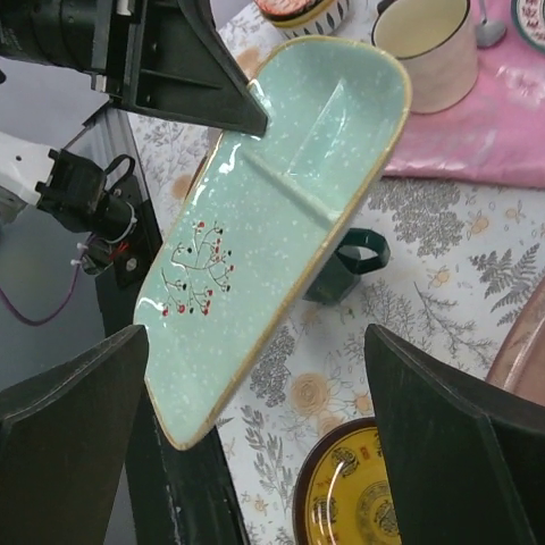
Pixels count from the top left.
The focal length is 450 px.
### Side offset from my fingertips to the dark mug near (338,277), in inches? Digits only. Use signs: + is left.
-2.8

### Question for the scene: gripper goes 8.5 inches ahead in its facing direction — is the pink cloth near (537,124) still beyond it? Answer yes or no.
yes

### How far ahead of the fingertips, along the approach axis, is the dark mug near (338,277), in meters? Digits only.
0.170

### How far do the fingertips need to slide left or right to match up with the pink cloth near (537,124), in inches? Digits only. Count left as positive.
-9.7

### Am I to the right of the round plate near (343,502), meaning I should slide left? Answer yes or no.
no

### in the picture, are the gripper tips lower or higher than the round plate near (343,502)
higher

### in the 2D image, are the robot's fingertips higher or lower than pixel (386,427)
higher

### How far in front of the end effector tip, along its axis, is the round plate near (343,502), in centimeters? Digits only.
1.2

